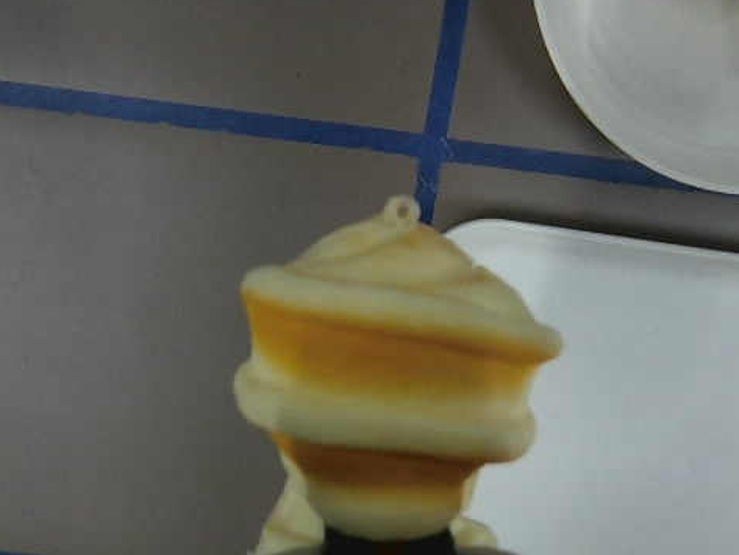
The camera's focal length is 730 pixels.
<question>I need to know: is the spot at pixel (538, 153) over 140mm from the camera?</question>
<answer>yes</answer>
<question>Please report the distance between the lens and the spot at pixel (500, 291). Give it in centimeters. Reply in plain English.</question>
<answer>Looking through the camera, the spot at pixel (500, 291) is about 13.6cm away.</answer>
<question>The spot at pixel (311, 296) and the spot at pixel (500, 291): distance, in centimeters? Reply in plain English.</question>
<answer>The actual distance between the spot at pixel (311, 296) and the spot at pixel (500, 291) is close to 3.5cm.</answer>
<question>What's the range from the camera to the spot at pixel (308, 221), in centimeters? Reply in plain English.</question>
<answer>The distance from the camera to the spot at pixel (308, 221) is 32.1cm.</answer>
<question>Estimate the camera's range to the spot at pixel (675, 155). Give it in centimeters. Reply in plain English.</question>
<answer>The camera is separated from the spot at pixel (675, 155) by 30.1cm.</answer>
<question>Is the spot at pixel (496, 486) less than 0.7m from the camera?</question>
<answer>yes</answer>
